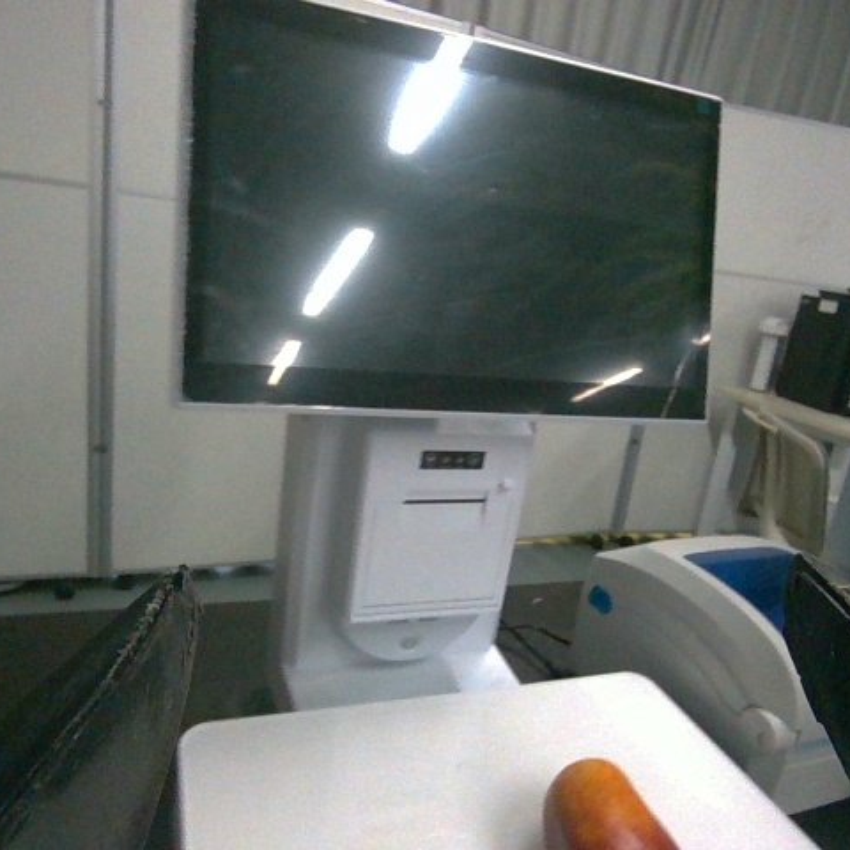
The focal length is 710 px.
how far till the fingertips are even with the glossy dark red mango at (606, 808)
About 130 mm along the axis.
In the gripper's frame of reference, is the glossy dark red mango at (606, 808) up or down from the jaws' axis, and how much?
Shift 262 mm down.
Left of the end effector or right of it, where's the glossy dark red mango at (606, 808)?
From what I can see, right.
